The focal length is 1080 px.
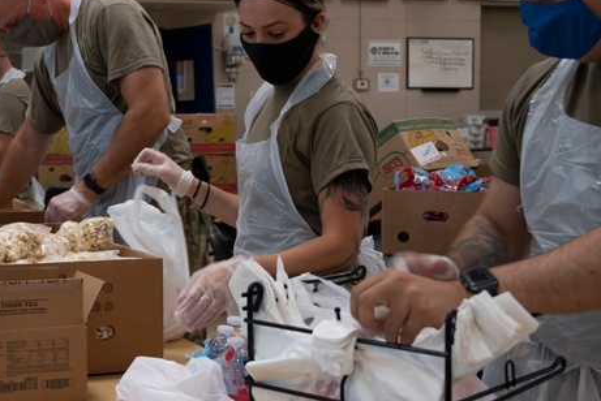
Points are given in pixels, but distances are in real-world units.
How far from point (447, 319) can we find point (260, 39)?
141 cm

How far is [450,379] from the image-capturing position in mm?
1220

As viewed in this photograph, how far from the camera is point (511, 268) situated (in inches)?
57.8

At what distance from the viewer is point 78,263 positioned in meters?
2.25

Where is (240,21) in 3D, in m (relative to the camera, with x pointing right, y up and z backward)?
(-0.14, 0.43, -2.59)

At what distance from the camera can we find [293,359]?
1329 millimetres

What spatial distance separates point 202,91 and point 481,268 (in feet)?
31.5

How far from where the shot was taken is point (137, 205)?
2.72 meters

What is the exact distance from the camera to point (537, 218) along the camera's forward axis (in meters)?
1.77

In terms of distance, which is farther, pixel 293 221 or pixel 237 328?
pixel 293 221

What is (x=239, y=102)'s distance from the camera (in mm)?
11289

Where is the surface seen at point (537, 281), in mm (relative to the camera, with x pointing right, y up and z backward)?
(305, -105, -1443)

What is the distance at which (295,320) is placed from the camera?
1.40 m

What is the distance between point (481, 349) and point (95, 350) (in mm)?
1282

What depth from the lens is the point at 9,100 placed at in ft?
17.4

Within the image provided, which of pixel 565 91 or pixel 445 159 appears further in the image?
pixel 445 159

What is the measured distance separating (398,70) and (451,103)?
0.72 metres

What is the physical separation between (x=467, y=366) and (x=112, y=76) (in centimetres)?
234

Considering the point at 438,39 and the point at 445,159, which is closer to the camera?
the point at 445,159

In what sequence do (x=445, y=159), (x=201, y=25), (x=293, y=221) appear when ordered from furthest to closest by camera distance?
(x=201, y=25) > (x=445, y=159) > (x=293, y=221)

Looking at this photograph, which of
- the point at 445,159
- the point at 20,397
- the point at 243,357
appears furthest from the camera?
the point at 445,159

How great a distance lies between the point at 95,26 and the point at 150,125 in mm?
396

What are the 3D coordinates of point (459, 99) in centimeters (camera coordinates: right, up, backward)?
(172, 111, -1204)
